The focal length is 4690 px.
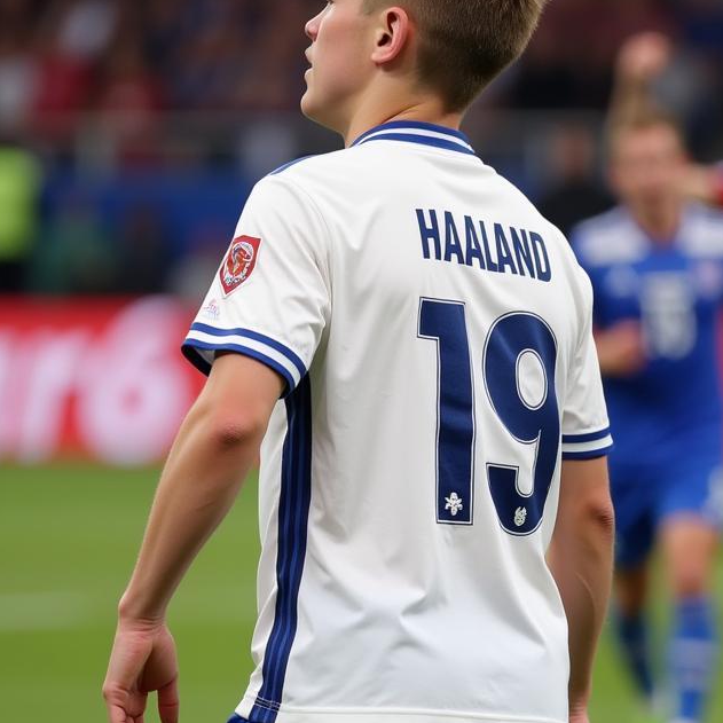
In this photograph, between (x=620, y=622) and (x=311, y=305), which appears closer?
(x=311, y=305)

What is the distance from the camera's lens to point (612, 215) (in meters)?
19.3

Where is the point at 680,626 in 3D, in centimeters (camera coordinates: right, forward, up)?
(116, 1711, -97)

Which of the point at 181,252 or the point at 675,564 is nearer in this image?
the point at 675,564

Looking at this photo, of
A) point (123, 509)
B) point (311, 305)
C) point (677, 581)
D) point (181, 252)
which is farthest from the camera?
point (181, 252)

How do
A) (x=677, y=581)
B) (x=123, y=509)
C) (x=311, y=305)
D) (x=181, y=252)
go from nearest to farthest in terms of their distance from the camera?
(x=311, y=305) < (x=677, y=581) < (x=123, y=509) < (x=181, y=252)

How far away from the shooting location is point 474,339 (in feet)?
22.2

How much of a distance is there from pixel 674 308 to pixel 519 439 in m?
11.6

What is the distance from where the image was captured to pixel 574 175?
110 ft

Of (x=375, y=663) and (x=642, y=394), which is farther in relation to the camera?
(x=642, y=394)

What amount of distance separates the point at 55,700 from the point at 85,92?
26.7m

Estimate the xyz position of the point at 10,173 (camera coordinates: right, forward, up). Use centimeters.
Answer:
(-316, 4233, 169)

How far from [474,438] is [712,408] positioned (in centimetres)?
1176

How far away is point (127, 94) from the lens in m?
44.6

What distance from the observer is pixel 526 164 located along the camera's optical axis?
134 feet

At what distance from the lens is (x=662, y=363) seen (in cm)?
1850

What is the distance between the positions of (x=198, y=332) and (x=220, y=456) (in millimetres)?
240

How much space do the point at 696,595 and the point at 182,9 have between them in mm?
30600

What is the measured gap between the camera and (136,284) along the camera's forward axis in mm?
42317

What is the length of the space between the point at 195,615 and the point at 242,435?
1838cm

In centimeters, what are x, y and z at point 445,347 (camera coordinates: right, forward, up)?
(12, 669, 2)

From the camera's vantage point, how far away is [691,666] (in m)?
17.0

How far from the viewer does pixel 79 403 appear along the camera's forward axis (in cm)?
3782
